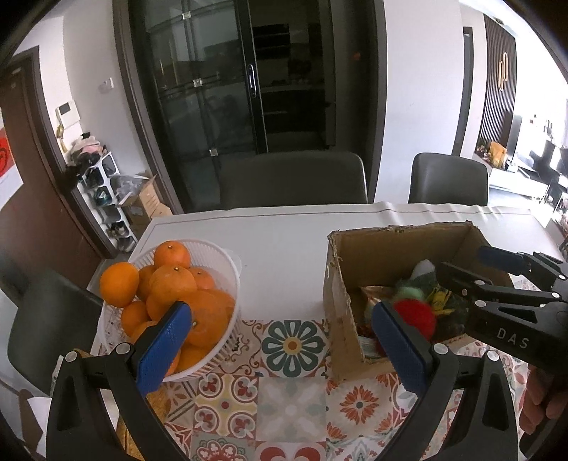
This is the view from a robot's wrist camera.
Ranking the spot at pixel 131,207 and the spot at pixel 431,173 by distance from the camera, which comes out farther? Answer: The spot at pixel 131,207.
checking depth order, the spot at pixel 404,234 or the spot at pixel 130,208 nearer the camera? Answer: The spot at pixel 404,234.
The spot at pixel 389,114 is how far from the camera? Answer: 102.8 cm.
How much distance separates the camera from the spot at pixel 315,391? Answer: 24.7 cm.
Can you tell if the spot at pixel 141,248 is more than 21 cm away from the camera? Answer: Yes.
What's the as-the-crow-flies distance from the spot at pixel 141,248 to the spot at pixel 404,234? Answer: 57.5 cm.
What's the spatial distance between the spot at pixel 315,391 and the spot at pixel 389,114? Answer: 137.7 cm.
